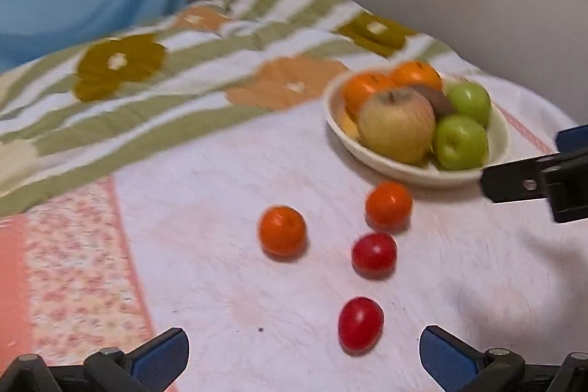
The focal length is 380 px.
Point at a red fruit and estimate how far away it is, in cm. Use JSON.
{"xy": [359, 318], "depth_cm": 23.1}
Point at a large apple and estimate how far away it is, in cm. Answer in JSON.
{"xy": [460, 139], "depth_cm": 30.5}
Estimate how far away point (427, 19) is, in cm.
104.6
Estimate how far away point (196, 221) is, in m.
0.309
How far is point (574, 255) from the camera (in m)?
0.289
